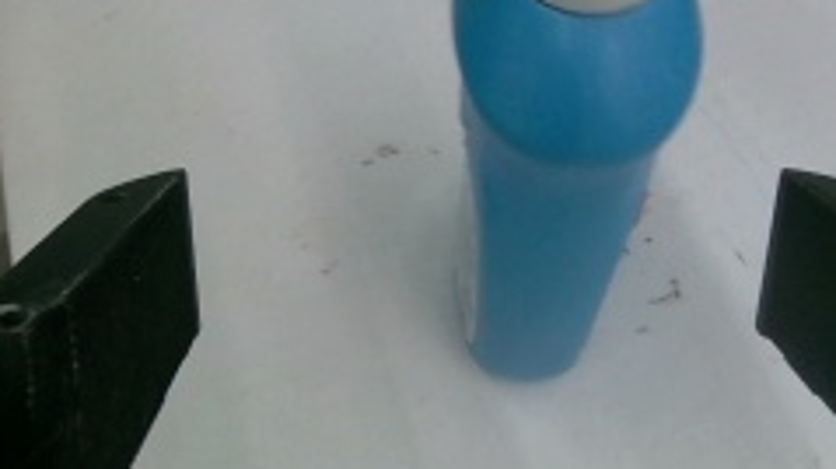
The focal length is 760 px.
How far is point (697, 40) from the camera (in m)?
0.15
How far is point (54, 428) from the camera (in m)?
0.07
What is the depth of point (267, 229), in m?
0.32
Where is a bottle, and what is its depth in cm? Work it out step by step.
Location: (575, 1)
Opposite edges: (463, 108), (683, 108)
Size in pixels = 683 - 463 = 220 px
Physical size ≈ 4.4 cm
Distance = focal length * physical size / size in pixels = 760 * 4.4 / 220 = 15.2 cm
